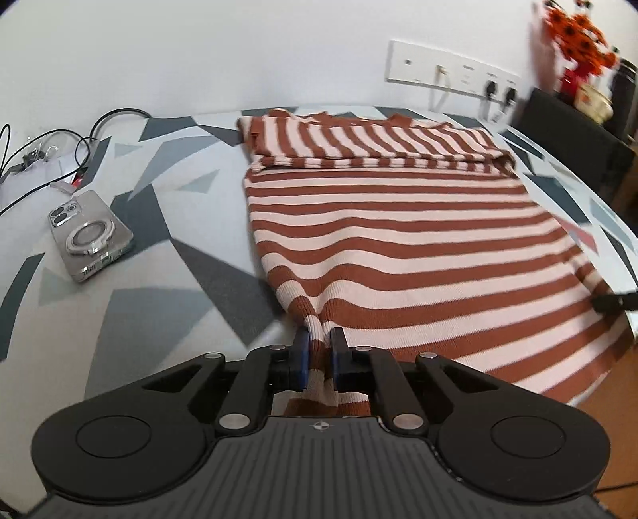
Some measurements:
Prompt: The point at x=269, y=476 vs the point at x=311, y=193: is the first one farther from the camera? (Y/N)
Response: N

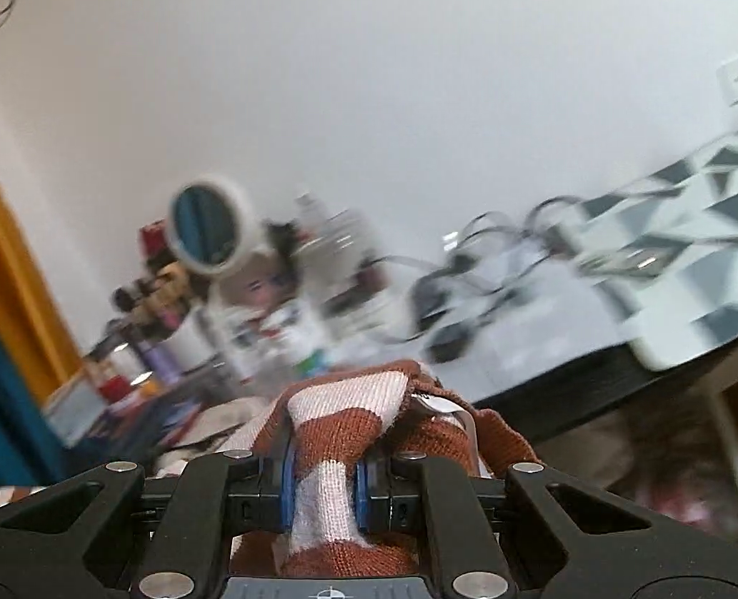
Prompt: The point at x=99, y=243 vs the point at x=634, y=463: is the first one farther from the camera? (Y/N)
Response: Y

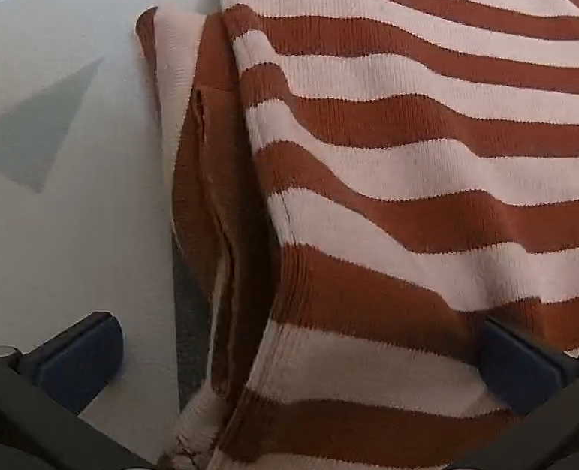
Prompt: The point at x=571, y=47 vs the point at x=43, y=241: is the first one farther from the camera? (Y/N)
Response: Y

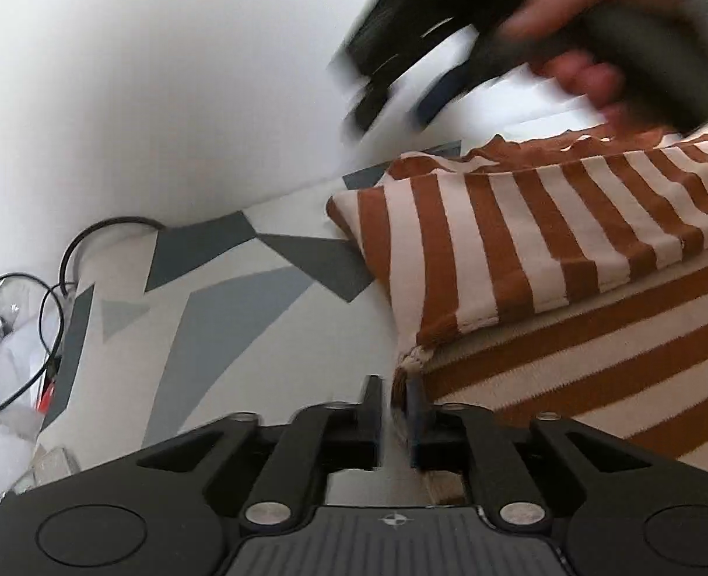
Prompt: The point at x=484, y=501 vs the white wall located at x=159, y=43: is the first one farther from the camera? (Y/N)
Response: N

